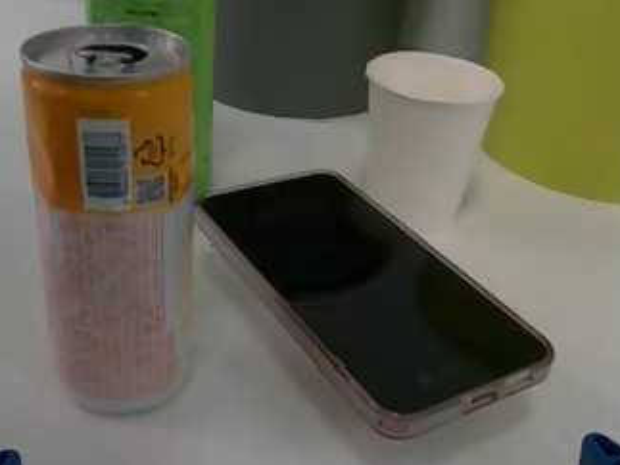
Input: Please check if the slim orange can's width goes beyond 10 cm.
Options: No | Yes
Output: No
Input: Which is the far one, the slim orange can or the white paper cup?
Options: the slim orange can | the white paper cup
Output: the white paper cup
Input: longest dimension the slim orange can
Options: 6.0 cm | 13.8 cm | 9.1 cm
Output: 13.8 cm
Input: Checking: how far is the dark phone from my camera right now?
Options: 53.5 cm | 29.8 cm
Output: 29.8 cm
